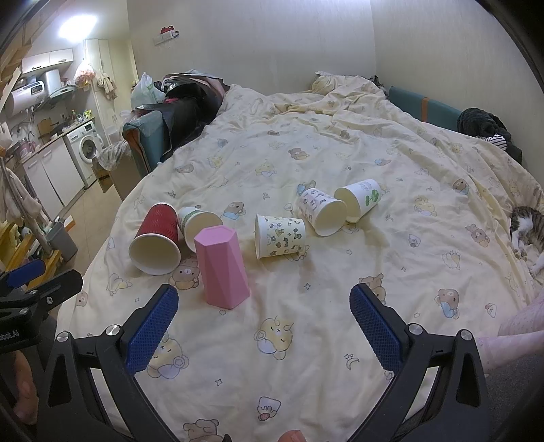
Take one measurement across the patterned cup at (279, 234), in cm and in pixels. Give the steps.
Actual span ≈ 5.7 cm
Edges: (278, 216), (282, 255)
Span in the image = √((282 − 278)² + (255 − 216)²) = 39 px
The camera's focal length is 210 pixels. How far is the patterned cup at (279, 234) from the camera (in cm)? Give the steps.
Depth = focal length × actual span / span in the image = 210 × 5.7 / 39 = 30.7 cm
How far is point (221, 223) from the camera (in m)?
0.343
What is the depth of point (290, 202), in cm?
42.4
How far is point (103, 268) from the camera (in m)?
0.294
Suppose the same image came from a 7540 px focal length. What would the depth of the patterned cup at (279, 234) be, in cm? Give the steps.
Depth = focal length × actual span / span in the image = 7540 × 5.7 / 39 = 1102.0 cm
